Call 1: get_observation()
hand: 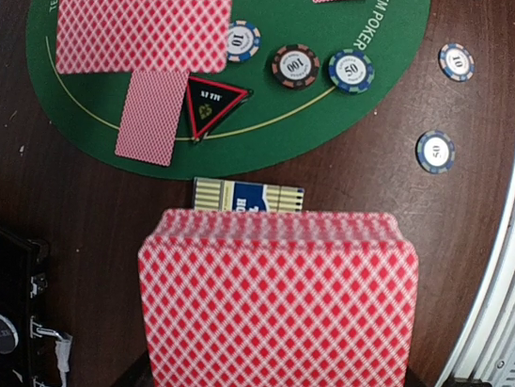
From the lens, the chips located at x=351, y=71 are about 250 millimeters away.
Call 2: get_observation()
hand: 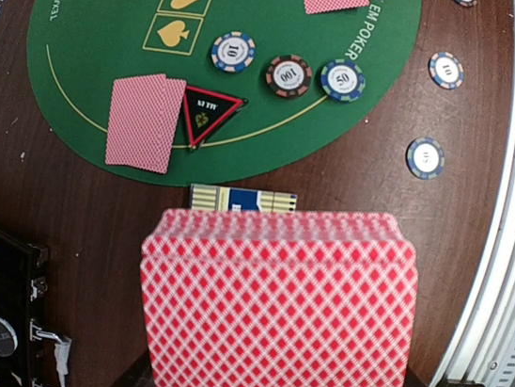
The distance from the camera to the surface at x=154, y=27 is 289 millimeters.
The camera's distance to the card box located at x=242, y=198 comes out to 265 millimeters.
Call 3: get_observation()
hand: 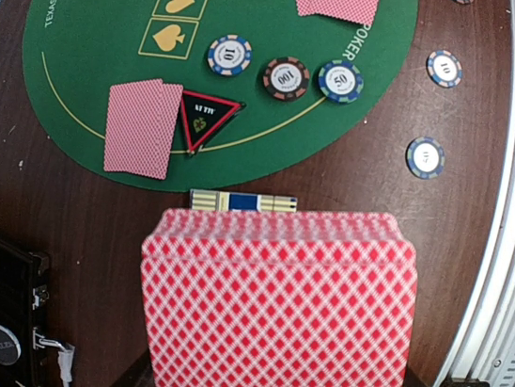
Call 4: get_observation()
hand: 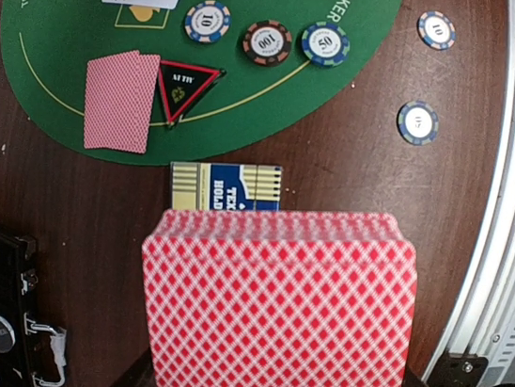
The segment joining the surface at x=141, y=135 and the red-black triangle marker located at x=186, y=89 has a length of 57 millimeters.
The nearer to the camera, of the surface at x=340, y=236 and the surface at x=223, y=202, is the surface at x=340, y=236.
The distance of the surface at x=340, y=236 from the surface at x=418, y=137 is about 230 millimeters.
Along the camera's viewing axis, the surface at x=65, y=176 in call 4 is 285 millimeters out.
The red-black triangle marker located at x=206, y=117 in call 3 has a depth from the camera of 271 millimeters.
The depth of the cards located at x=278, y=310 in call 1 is 64 millimeters.
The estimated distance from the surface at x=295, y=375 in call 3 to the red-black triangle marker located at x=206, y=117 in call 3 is 240 millimeters.
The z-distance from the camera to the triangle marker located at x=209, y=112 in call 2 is 273 millimeters.
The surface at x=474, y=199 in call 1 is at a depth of 254 millimeters.
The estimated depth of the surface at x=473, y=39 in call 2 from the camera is 259 millimeters.
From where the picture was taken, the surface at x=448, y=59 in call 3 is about 260 millimeters away.
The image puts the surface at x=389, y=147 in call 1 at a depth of 262 millimeters.
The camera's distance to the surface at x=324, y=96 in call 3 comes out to 273 millimeters.
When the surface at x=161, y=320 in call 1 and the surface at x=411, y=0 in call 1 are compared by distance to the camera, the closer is the surface at x=161, y=320 in call 1.
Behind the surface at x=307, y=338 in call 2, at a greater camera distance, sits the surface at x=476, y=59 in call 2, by 197 millimeters.
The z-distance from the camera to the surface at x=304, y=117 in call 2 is 277 millimeters.
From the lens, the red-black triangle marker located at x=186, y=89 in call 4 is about 252 millimeters away.
